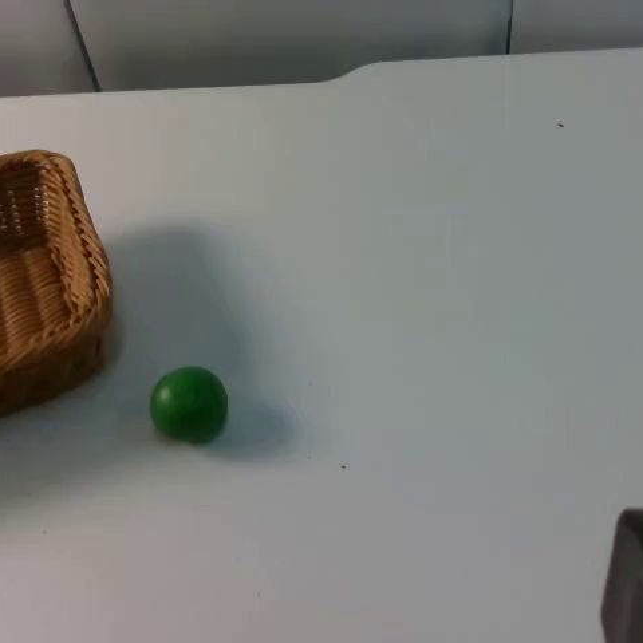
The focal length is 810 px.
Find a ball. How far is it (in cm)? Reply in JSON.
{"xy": [189, 403], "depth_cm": 45.7}
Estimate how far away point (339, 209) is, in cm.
62.2
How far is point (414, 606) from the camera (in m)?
0.407
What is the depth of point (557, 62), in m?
0.734
